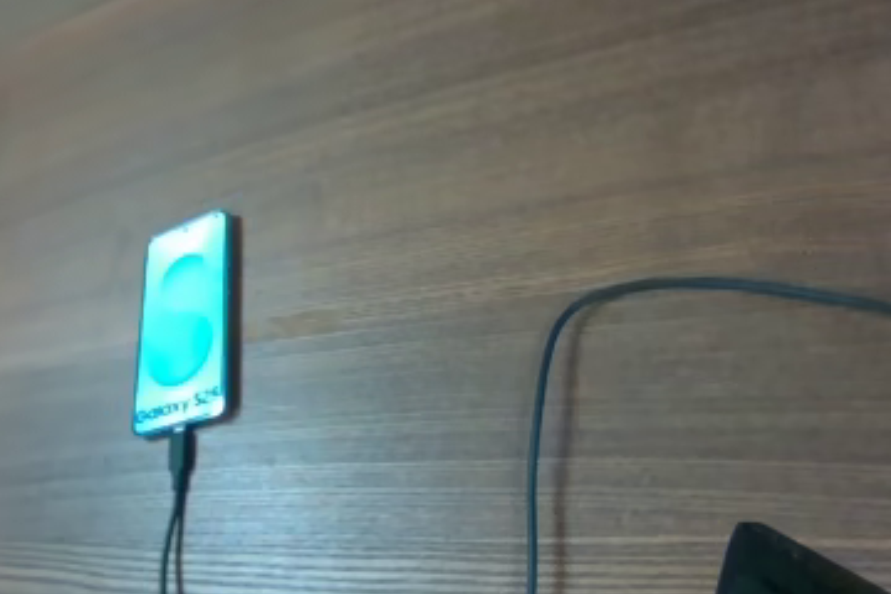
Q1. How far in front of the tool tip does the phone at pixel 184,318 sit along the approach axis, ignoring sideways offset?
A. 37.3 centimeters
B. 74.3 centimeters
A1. A

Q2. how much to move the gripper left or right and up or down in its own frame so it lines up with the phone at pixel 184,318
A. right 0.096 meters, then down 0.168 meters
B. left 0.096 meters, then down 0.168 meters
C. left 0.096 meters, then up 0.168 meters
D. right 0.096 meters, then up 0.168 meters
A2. B

